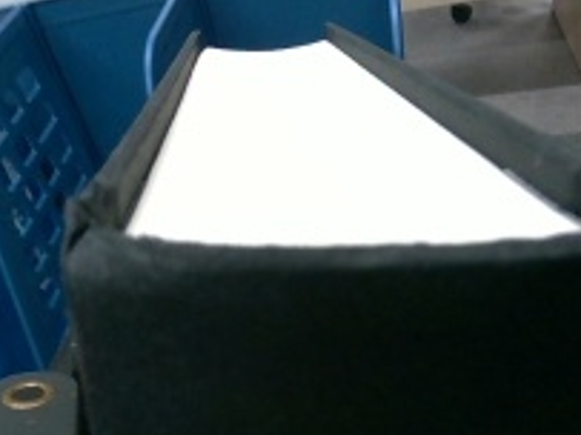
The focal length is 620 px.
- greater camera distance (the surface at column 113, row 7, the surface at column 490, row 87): the surface at column 490, row 87
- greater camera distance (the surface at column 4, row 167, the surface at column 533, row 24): the surface at column 533, row 24
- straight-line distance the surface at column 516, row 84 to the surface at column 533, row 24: 0.3 metres
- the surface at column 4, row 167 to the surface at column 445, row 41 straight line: 1.8 metres
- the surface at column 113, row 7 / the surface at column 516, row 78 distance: 1.6 metres
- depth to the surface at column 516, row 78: 1.7 metres
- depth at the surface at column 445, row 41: 1.9 metres
